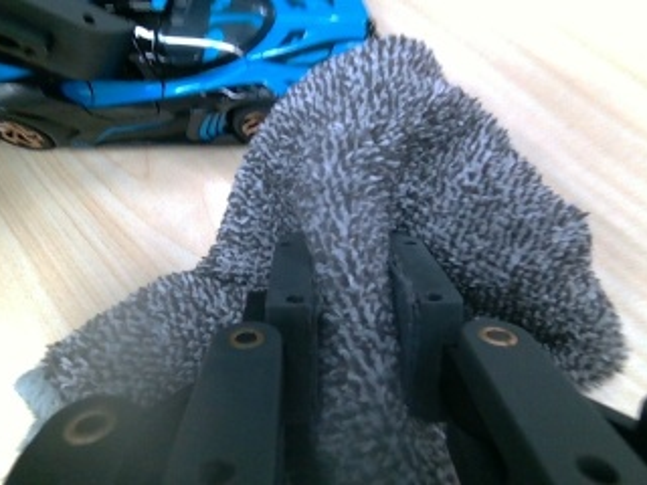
Along the camera's viewing axis, pixel 431,47 is 151 millimetres out.
Of pixel 23,201 and pixel 221,71, the one farther from the camera is pixel 23,201.
When pixel 639,221 and pixel 401,334 are compared by distance to the camera, the closer is pixel 401,334.
